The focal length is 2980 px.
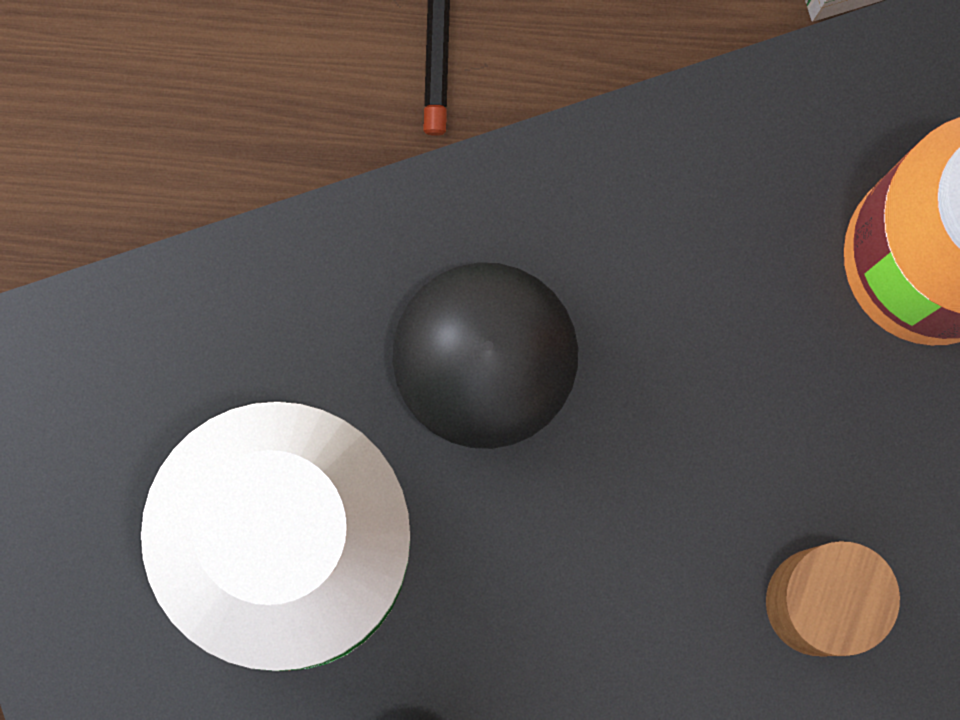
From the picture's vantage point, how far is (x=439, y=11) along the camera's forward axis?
3.503 ft

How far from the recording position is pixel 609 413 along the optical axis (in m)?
0.707

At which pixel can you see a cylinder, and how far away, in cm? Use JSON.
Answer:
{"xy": [833, 600], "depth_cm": 66.7}

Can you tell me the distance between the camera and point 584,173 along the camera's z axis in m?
0.712

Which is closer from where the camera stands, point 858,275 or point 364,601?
point 364,601

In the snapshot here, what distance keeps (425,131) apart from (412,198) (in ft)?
1.172

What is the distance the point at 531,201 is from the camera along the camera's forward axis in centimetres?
71.1

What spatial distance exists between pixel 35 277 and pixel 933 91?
0.437m

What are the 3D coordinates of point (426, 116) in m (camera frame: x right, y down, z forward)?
(-0.019, -0.087, 1.065)

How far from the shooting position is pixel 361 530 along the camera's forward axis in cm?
60.2

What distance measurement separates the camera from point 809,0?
1071 millimetres

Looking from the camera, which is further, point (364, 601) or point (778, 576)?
point (778, 576)

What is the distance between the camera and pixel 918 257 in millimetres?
639

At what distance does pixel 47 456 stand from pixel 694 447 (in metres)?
0.153

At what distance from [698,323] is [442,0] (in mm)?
384

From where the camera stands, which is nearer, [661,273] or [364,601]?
[364,601]

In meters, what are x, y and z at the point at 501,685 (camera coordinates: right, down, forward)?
(0.005, 0.076, 0.699)

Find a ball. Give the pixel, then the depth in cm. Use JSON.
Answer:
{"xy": [485, 355], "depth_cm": 66.4}

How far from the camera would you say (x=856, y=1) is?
1.065m
